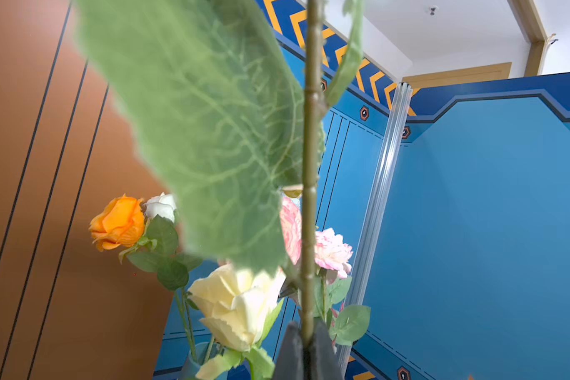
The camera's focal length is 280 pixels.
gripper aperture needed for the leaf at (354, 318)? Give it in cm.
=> 3.4
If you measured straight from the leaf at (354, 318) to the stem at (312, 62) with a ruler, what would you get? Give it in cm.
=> 28.5
